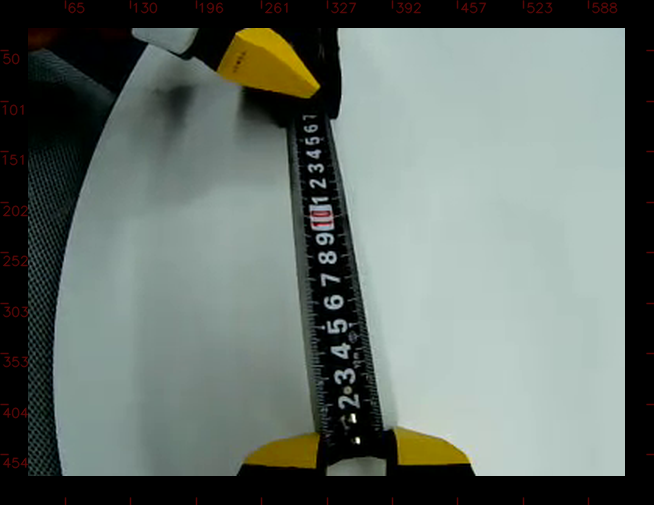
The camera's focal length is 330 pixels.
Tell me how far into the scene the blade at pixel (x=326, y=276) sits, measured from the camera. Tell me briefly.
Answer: 5.0 inches, roughly.
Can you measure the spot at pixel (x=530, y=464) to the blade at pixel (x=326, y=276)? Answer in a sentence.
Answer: It's about 4.9 inches.
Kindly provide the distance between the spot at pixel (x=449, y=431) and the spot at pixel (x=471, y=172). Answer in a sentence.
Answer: I'd say 5.1 inches.
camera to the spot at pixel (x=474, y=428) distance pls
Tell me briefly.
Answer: 4.5 inches from the camera.
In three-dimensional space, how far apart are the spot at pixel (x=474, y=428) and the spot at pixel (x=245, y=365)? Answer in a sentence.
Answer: They're about 4.1 inches apart.
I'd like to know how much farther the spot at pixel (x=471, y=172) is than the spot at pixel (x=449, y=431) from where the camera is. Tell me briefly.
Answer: 1.8 inches farther.
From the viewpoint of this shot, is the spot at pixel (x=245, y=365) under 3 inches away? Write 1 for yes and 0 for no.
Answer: 0
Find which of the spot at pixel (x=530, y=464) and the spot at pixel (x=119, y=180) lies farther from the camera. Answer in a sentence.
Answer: I think the spot at pixel (x=119, y=180).
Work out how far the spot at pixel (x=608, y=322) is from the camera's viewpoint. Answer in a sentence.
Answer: I'd say 4.8 inches.
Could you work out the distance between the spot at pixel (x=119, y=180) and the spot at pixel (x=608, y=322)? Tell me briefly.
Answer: About 12.3 inches.
